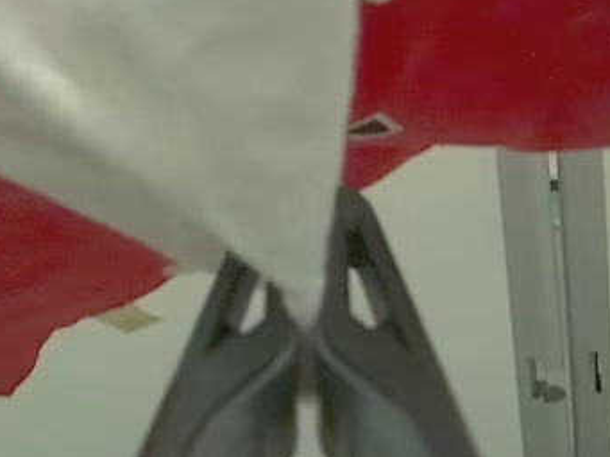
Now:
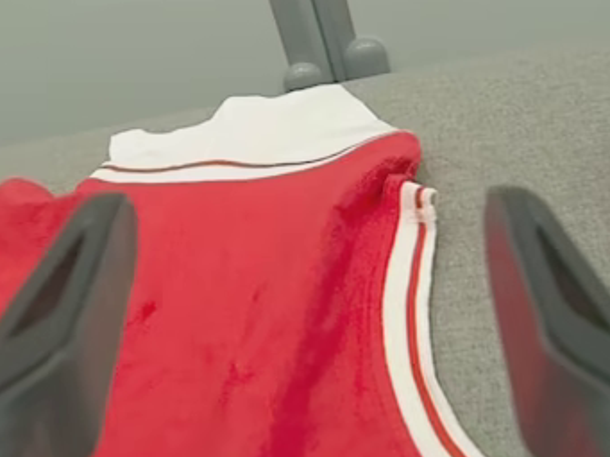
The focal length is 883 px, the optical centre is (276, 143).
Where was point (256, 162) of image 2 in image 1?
out of view
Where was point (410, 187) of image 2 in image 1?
out of view
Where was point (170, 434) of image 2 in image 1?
out of view
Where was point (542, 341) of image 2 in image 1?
on the gripper
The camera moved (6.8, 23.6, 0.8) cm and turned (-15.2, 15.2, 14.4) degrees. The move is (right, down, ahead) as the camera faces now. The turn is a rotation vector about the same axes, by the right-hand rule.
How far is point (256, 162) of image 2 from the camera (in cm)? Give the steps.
Same point in image 1: out of view, so can't triangulate
Estimated depth ≈ 41.5 cm
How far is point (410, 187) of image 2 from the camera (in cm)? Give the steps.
Same point in image 1: out of view, so can't triangulate
Estimated depth ≈ 33.9 cm
